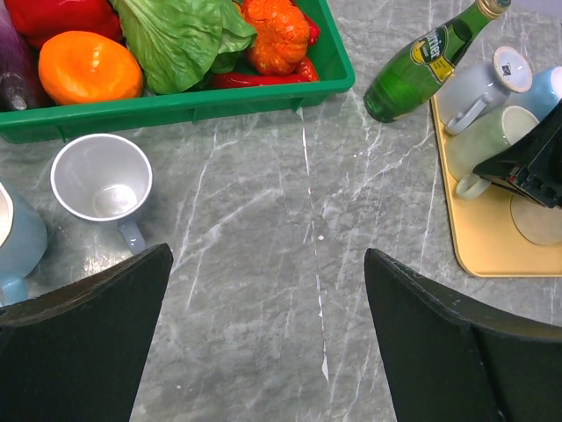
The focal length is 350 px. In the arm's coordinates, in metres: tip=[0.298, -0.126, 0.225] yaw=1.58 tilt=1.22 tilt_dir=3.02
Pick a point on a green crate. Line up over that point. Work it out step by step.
Green crate: at (65, 122)
Spot straight below the gripper: (201, 293)
Error right in the image ≈ -0.131 m
Error up in the image ≈ 0.130 m
Image right, in the arm's axes = (cos(yaw), sin(yaw)) = (cos(1.58), sin(1.58)) = (-0.009, 1.000)
Image up, in the arm's axes = (-sin(yaw), cos(yaw)) = (-1.000, -0.009)
Move = error right × image right + error up × image up = -0.131 × (-0.009, 1.000) + 0.130 × (-1.000, -0.009) = (-0.129, -0.132) m
Target = tip + move = (0.298, -0.126) + (-0.129, -0.132) = (0.169, -0.258) m
Length of the move = √((-0.129)² + (-0.132)²) = 0.185 m
Lined up already (within 0.02 m)? 0.185 ≥ 0.02, so no
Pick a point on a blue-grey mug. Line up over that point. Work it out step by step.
Blue-grey mug: at (22, 226)
Spot straight below the gripper: (201, 293)
Error right in the image ≈ -0.131 m
Error up in the image ≈ 0.030 m
Image right, in the arm's axes = (cos(yaw), sin(yaw)) = (cos(1.58), sin(1.58)) = (-0.009, 1.000)
Image up, in the arm's axes = (-sin(yaw), cos(yaw)) = (-1.000, -0.009)
Move = error right × image right + error up × image up = -0.131 × (-0.009, 1.000) + 0.030 × (-1.000, -0.009) = (-0.029, -0.131) m
Target = tip + move = (0.298, -0.126) + (-0.029, -0.131) = (0.269, -0.257) m
Length of the move = √((-0.029)² + (-0.131)²) = 0.134 m
Lined up already (within 0.02 m)? 0.134 ≥ 0.02, so no
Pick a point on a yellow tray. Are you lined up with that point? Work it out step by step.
Yellow tray: at (490, 246)
Spot straight below the gripper: (201, 293)
Error right in the image ≈ 0.389 m
Error up in the image ≈ 0.077 m
Image right, in the arm's axes = (cos(yaw), sin(yaw)) = (cos(1.58), sin(1.58)) = (-0.009, 1.000)
Image up, in the arm's axes = (-sin(yaw), cos(yaw)) = (-1.000, -0.009)
Move = error right × image right + error up × image up = 0.389 × (-0.009, 1.000) + 0.077 × (-1.000, -0.009) = (-0.081, 0.388) m
Target = tip + move = (0.298, -0.126) + (-0.081, 0.388) = (0.217, 0.262) m
Length of the move = √((-0.081)² + 0.388²) = 0.396 m
Lined up (within 0.02 m)? 0.396 ≥ 0.02, so no
